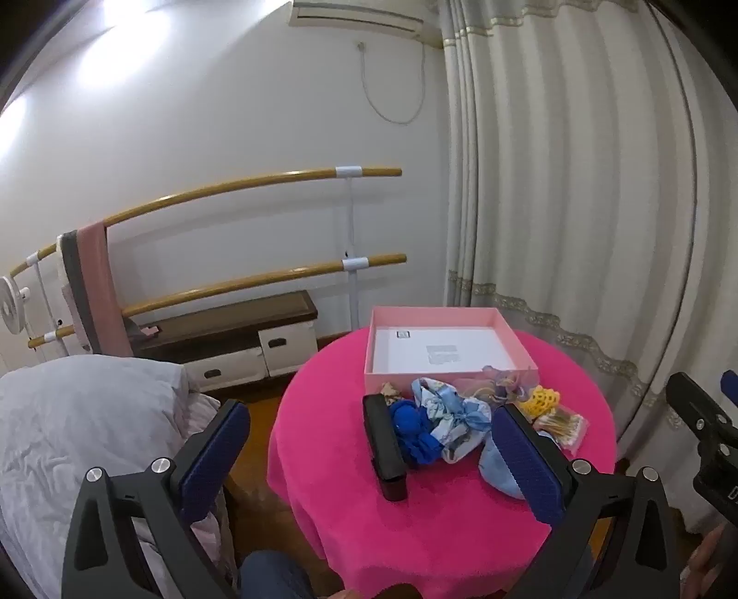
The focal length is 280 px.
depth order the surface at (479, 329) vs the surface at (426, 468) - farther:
the surface at (479, 329)
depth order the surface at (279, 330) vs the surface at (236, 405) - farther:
the surface at (279, 330)
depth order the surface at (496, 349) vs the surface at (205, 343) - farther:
the surface at (205, 343)
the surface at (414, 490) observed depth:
270 mm
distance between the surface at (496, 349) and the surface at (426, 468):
280 mm
